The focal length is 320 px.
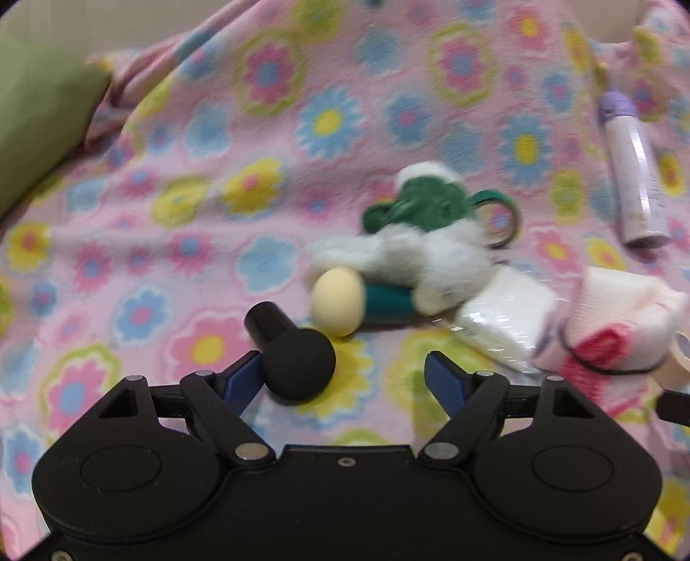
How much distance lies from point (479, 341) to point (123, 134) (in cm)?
37.9

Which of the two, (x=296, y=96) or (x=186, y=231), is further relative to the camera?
(x=296, y=96)

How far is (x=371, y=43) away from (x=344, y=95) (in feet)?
0.19

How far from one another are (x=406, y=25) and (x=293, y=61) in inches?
4.27

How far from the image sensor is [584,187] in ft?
0.84

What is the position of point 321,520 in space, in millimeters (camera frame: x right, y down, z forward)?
(-4, 40, 42)

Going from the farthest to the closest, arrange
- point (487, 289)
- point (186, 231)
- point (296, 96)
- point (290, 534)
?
point (296, 96)
point (186, 231)
point (487, 289)
point (290, 534)

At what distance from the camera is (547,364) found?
0.15 metres

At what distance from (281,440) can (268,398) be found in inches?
0.98

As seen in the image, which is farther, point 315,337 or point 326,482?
point 315,337

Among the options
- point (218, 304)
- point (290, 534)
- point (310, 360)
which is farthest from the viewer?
point (218, 304)

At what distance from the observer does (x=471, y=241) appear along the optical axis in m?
0.17

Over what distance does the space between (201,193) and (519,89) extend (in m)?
0.31

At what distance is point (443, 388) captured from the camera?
0.392 feet

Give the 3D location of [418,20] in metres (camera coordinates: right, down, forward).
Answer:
(0.065, -0.240, 0.218)

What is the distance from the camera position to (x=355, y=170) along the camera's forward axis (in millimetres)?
258

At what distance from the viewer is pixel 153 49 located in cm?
24.5

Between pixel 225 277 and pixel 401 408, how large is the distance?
0.15 meters

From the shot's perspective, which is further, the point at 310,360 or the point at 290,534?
the point at 310,360

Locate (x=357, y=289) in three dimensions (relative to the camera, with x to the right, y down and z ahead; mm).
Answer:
(5, 4, 176)

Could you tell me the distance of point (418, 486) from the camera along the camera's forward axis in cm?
5.0

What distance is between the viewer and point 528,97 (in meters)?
0.24

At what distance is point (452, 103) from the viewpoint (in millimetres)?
246
